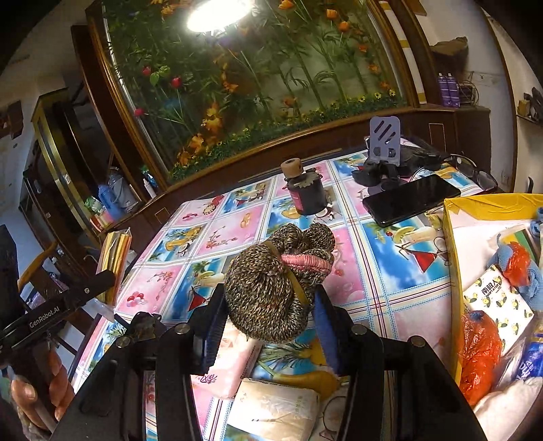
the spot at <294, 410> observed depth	11 cm
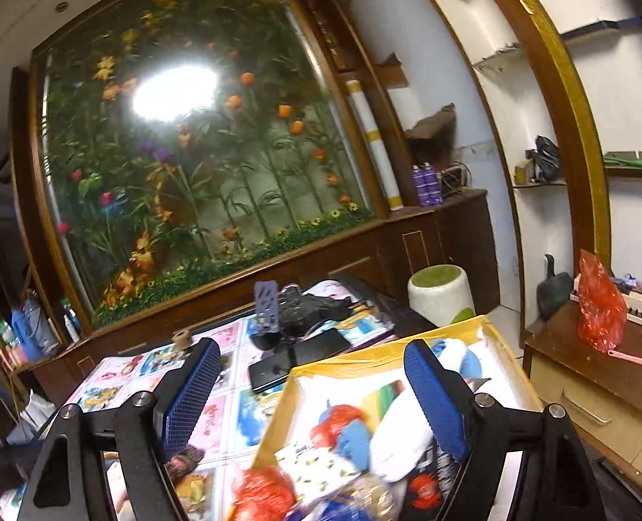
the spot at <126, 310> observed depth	124 cm
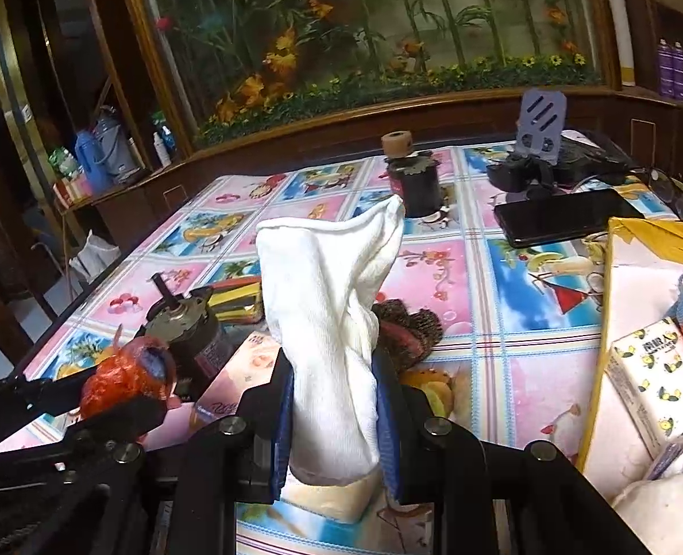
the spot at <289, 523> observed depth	15 cm
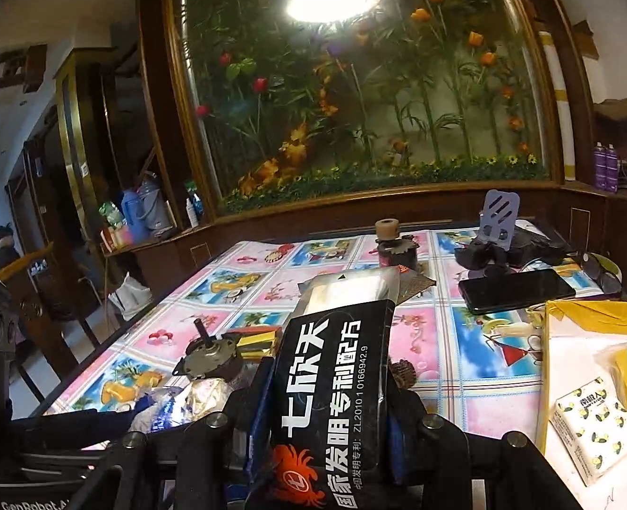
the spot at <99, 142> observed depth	172 cm
